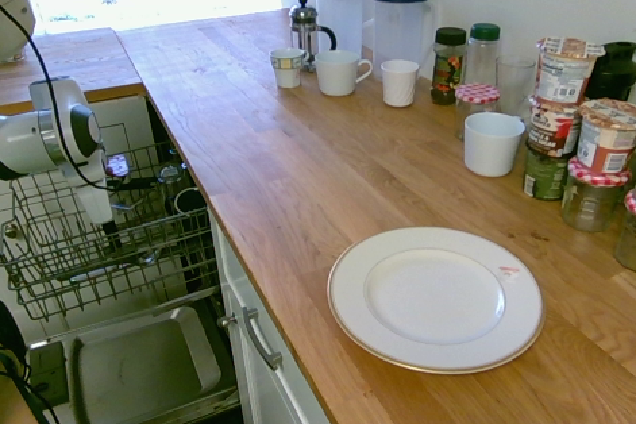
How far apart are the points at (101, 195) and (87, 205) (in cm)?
3.1
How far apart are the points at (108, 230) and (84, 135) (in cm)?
25.6
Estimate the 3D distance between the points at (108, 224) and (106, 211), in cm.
9.4
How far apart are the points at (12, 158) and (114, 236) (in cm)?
27.9
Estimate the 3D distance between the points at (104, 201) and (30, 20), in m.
0.354
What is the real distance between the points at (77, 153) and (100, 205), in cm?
12.0
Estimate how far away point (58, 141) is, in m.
0.831
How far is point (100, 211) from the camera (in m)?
0.941
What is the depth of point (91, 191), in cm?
92.7
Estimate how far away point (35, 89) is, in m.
0.876
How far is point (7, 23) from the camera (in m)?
0.657
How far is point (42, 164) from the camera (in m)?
0.841
